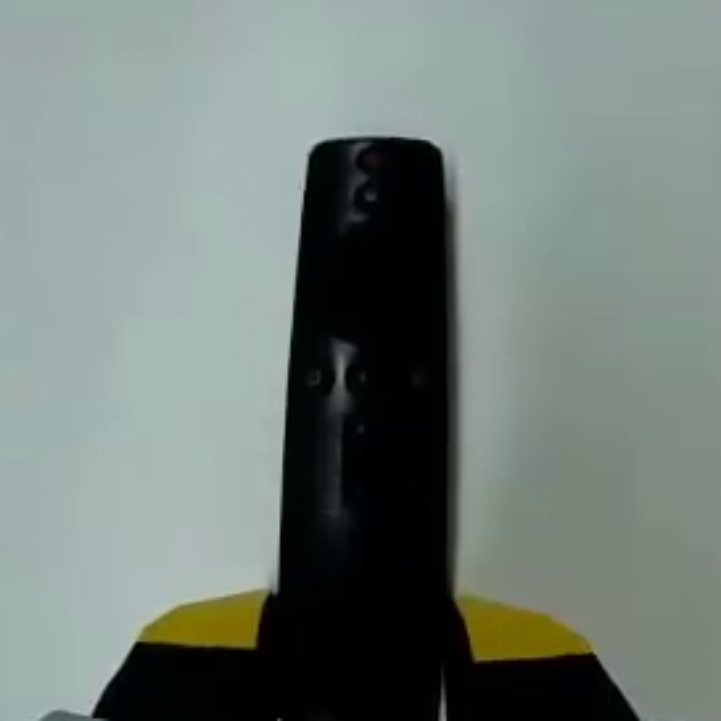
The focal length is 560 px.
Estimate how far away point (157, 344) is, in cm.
14.4
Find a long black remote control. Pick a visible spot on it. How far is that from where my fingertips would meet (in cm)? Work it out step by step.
Where the fingertips would meet: at (361, 533), depth ≈ 12.4 cm
Long black remote control: at (363, 603), depth ≈ 10.2 cm
Ahead = object depth - fingertip depth = 10.2 - 12.4 = -2.2 cm
Right of the fingertips ≈ 0.1 cm
Down from the fingertips ≈ 0.7 cm
Straight-line distance = sqrt(ahead^2 + right^2 + down^2) = sqrt((-2.2)^2 + 0.1^2 + 0.7^2) = 2.3 cm
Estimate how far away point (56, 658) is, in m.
0.116
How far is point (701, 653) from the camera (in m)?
0.112
